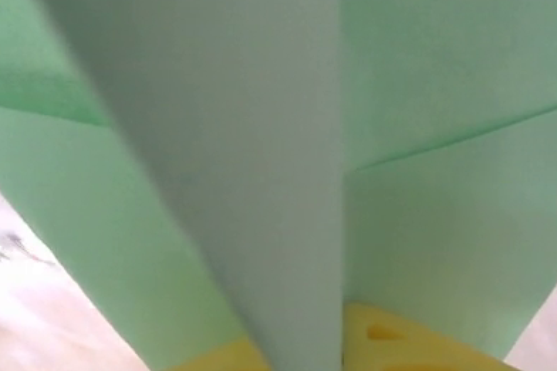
Is the light green paper plane @ (496, 30) higher or lower than the gripper's aim point in the wrist camera, and by what distance? (in centimetres) Number only. Positive means up.
4.1
Identify whether the light green paper plane @ (496, 30) is left or right of the gripper in the image.
right
Along the gripper's axis, how far is the light green paper plane @ (496, 30) ahead of the jaws? (in centimetres) Number only.
3.7
